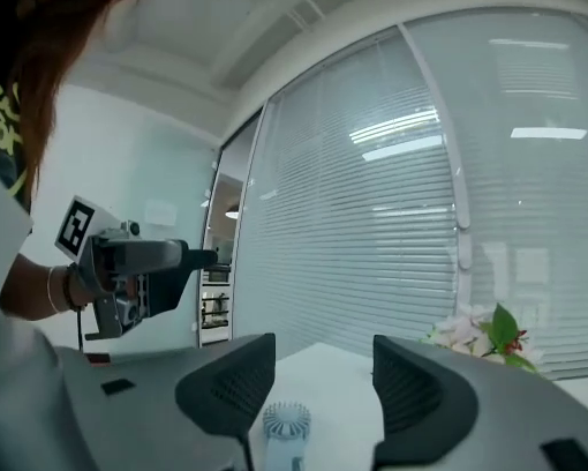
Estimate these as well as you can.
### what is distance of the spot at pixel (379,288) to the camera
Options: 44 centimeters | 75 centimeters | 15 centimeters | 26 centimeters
44 centimeters

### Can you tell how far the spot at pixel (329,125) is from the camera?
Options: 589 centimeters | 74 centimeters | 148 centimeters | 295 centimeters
74 centimeters

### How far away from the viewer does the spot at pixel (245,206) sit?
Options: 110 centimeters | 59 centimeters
110 centimeters

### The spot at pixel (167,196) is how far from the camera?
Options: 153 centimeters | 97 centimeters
153 centimeters

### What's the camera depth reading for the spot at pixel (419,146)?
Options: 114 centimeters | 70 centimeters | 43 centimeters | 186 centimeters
43 centimeters

